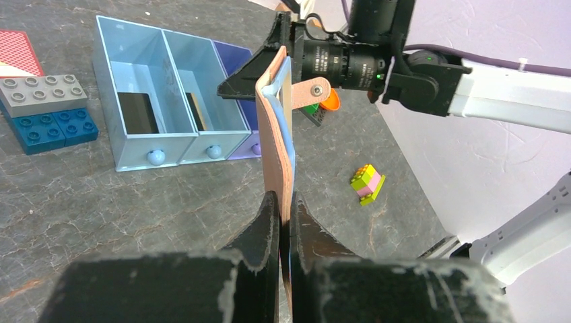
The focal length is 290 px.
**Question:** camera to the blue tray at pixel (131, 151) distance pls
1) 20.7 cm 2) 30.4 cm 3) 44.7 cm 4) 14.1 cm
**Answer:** 2)

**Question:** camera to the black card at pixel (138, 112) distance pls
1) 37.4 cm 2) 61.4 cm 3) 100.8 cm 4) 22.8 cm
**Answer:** 1)

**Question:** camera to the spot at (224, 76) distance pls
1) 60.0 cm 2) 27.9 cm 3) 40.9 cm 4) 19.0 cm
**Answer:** 3)

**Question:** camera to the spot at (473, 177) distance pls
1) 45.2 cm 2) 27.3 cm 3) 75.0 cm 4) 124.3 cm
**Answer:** 3)

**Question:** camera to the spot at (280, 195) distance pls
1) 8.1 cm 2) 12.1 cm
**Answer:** 2)

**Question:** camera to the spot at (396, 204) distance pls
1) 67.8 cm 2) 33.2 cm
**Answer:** 1)

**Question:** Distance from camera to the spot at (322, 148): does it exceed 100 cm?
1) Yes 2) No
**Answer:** 2)

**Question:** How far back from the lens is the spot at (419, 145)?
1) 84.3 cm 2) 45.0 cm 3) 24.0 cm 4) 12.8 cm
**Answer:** 1)

